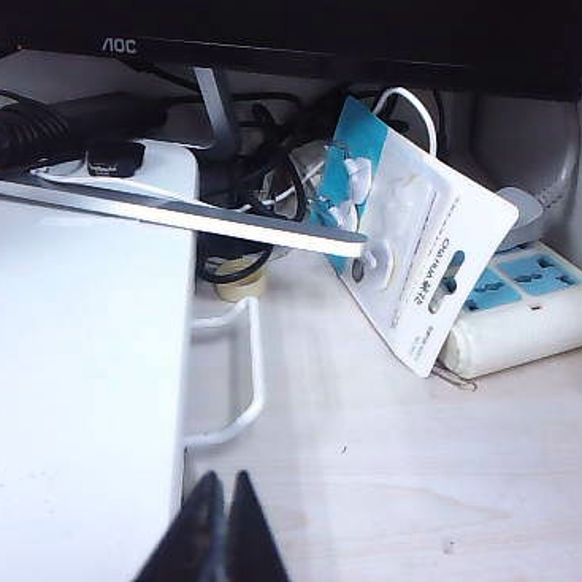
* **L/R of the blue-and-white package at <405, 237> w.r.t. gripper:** right
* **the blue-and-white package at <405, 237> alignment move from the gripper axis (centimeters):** 7 right and 15 down
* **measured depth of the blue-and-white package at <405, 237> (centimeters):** 40
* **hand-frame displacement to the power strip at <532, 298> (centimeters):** 13 right, 17 down and 25 forward
